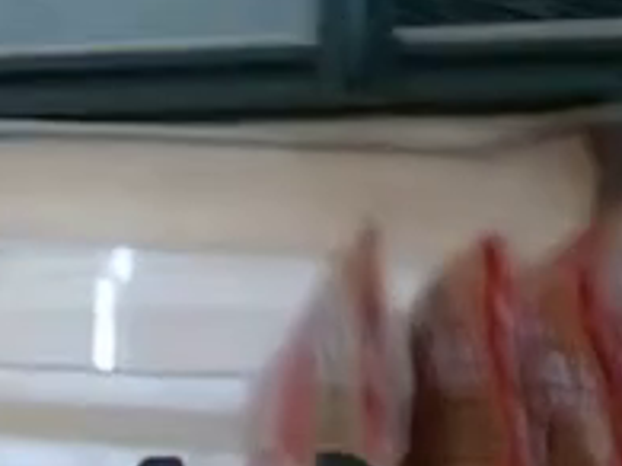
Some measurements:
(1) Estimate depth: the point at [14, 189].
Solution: 0.338 m.
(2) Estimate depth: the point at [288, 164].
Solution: 0.335 m.
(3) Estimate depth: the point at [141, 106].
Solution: 0.334 m.
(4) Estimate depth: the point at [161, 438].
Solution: 0.314 m.
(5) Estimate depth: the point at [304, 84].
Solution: 0.330 m.
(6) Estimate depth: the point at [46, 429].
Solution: 0.316 m.
